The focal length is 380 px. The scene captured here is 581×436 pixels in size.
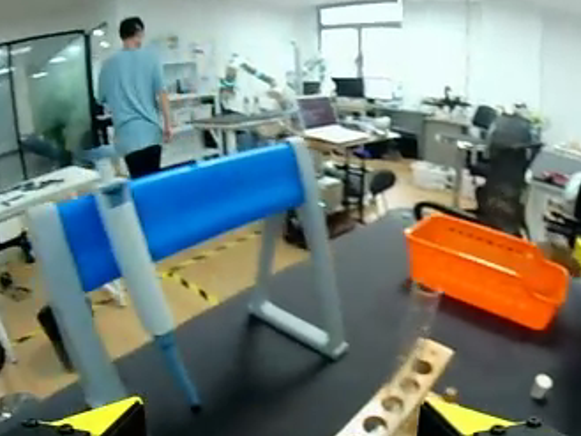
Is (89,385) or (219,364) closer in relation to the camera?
(89,385)

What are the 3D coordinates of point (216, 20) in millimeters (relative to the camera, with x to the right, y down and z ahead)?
(-1019, -2863, 4769)

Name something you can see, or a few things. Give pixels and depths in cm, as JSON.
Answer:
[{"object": "pipette", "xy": [149, 300], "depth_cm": 25.7}]

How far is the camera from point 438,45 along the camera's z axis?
4751 mm

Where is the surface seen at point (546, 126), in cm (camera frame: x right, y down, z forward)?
(334.3, -132.5, 401.2)

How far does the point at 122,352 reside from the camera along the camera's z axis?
5.042 ft

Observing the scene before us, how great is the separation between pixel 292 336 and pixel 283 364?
58mm

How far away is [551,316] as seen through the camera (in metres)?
0.53

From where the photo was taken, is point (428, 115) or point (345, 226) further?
point (428, 115)

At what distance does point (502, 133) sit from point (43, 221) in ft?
10.56

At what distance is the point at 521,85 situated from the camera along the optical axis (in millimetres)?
4081

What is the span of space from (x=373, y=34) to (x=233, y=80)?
3617mm

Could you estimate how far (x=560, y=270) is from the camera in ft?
1.79

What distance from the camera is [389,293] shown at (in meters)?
0.61

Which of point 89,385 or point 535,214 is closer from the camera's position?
point 89,385

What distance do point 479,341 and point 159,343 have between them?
17.62 inches

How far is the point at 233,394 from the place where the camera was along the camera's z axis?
40.7 cm

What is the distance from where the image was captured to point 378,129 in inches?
99.03
